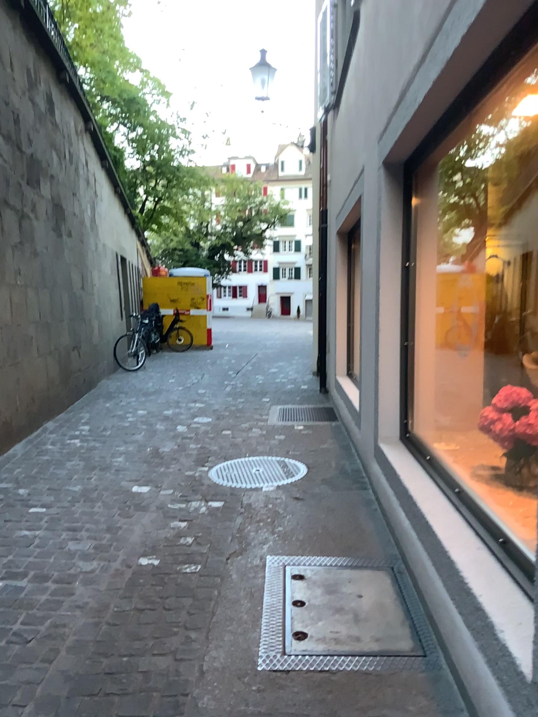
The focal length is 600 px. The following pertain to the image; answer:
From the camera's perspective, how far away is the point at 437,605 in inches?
82.2

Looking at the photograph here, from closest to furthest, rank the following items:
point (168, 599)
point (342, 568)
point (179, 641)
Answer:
point (179, 641) < point (168, 599) < point (342, 568)

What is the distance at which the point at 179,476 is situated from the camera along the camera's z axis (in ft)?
13.9

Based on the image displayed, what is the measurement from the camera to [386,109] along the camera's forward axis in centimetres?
319

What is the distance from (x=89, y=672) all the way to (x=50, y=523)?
1416mm

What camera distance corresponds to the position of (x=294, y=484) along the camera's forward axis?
404cm

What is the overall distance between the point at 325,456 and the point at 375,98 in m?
2.64

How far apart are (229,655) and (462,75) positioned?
7.46ft

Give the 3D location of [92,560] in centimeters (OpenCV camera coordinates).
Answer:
(-85, 102, 289)

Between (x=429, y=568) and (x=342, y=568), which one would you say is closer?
(x=429, y=568)

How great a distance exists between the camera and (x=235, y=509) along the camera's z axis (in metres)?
3.56

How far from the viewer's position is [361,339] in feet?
14.2

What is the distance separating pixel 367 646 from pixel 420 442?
1616 mm

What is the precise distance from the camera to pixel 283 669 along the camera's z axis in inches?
78.9

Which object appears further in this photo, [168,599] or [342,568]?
[342,568]

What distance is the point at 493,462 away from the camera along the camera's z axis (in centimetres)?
392

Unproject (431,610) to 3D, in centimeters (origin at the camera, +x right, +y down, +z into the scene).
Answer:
(59, 93, 214)

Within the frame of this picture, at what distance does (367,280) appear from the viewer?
4.15 metres

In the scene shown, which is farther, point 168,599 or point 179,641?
point 168,599

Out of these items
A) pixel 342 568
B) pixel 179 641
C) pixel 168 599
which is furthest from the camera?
pixel 342 568

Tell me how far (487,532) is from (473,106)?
163cm

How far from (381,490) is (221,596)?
4.40ft

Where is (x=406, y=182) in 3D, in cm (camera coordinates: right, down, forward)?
(82, -100, 352)
